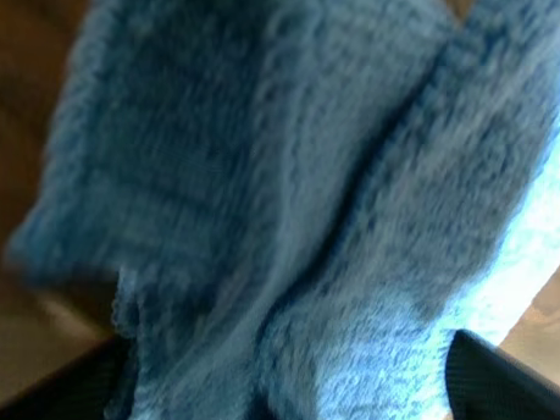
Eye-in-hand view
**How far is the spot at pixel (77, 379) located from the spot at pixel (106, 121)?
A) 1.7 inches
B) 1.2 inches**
A

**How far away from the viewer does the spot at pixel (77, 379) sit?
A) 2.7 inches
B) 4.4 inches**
A

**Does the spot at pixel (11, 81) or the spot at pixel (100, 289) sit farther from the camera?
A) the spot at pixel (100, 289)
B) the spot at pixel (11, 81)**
A

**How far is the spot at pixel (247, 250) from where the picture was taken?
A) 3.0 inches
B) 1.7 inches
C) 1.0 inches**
A

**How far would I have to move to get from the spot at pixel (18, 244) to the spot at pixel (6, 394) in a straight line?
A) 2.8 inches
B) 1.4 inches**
B

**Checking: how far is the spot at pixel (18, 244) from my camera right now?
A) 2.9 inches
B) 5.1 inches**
A

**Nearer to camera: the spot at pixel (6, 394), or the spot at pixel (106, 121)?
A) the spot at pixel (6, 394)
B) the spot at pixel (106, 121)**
B

